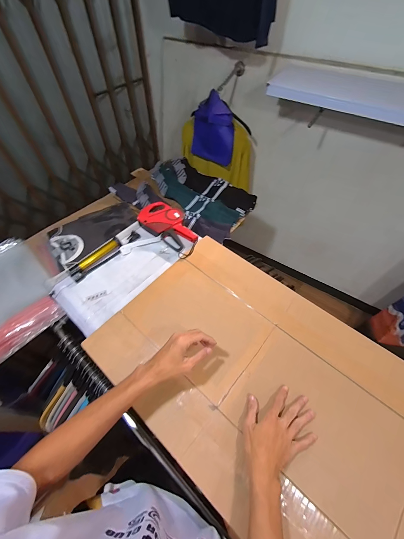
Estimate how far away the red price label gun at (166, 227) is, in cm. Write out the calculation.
Opposite edges: (144, 207), (196, 243)
Real span ≈ 22.6 cm
Apparent span = sqrt((196 - 144)^2 + (243 - 207)^2) = 63 px
Focal length ≈ 230 px
Distance from the camera = focal length * real span / apparent span = 230 * 22.6 / 63 = 82.5 cm
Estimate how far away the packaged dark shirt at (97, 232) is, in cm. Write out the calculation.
Opposite edges: (51, 253), (136, 212)
Real span ≈ 39.0 cm
Apparent span = sqrt((136 - 51)^2 + (253 - 212)^2) = 94 px
Distance from the camera = focal length * real span / apparent span = 230 * 39.0 / 94 = 95.4 cm
